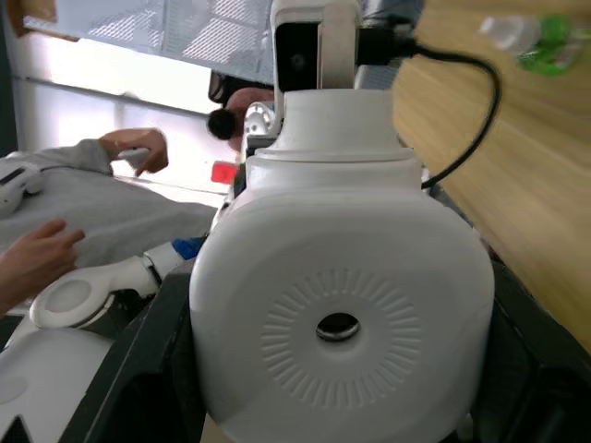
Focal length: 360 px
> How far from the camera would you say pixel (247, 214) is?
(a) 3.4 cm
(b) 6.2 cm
(b)
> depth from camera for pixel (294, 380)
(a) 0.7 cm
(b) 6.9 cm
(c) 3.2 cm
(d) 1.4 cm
(b)
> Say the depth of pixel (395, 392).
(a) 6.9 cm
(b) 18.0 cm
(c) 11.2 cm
(a)
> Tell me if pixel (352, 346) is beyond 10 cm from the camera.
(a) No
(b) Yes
(a)
